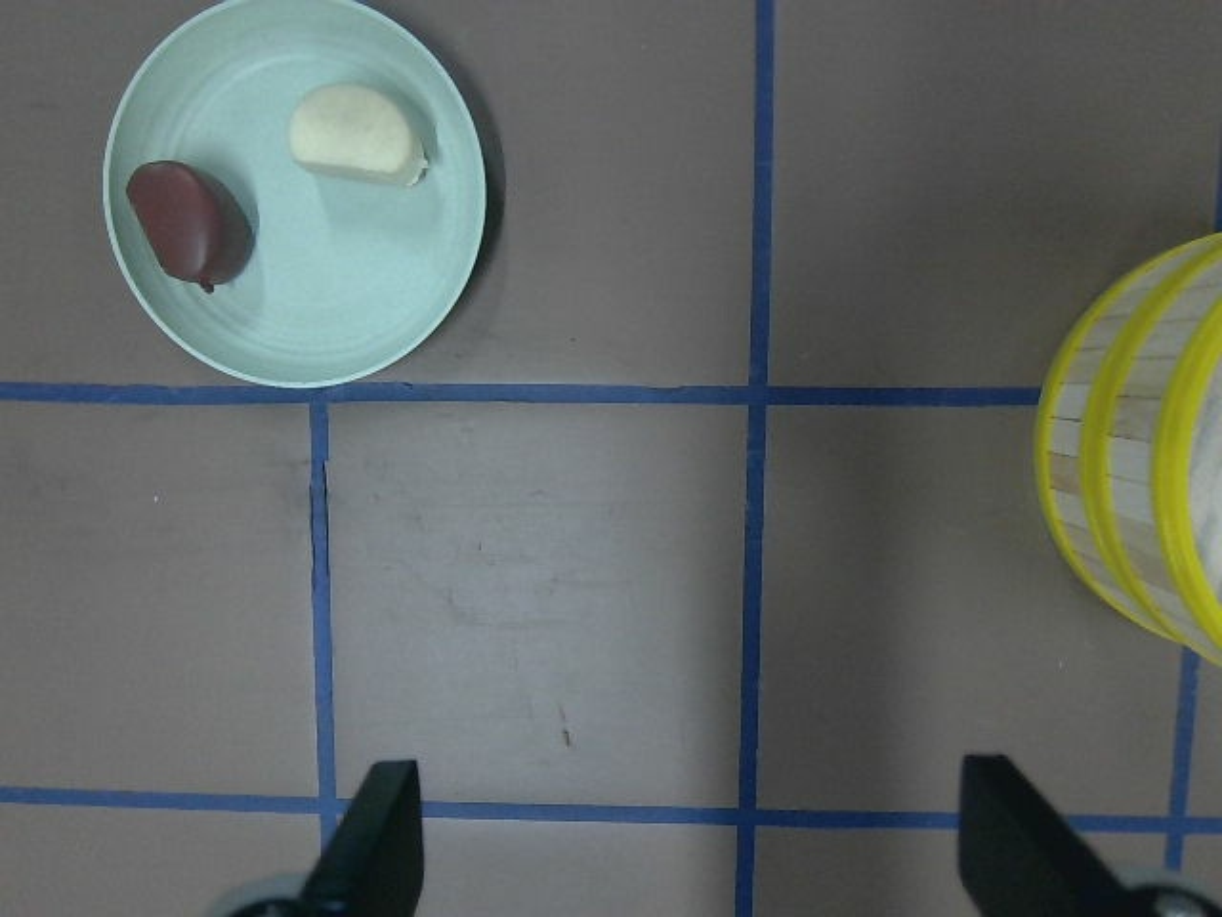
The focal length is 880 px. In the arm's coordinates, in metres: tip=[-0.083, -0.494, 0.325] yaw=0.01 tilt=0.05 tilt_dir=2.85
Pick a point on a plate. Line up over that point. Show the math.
Plate: pixel (358, 268)
Spot straight below the gripper: (665, 510)
Offset right in the picture ≈ -0.166 m
Offset up in the picture ≈ 0.133 m
Picture right, in the arm's axes = (cos(yaw), sin(yaw)) = (cos(0.01), sin(0.01)) = (1.000, 0.010)
Picture up, in the arm's axes = (-sin(yaw), cos(yaw)) = (-0.010, 1.000)
Move = offset right · picture right + offset up · picture up = -0.166 · (1.000, 0.010) + 0.133 · (-0.010, 1.000) = (-0.167, 0.131) m
Goal = tip + move = (-0.083, -0.494) + (-0.167, 0.131) = (-0.250, -0.363) m
Distance to move = √((-0.167)² + 0.131²) = 0.212 m
Lined up already (within 0.02 m)? 0.212 ≥ 0.02, so no
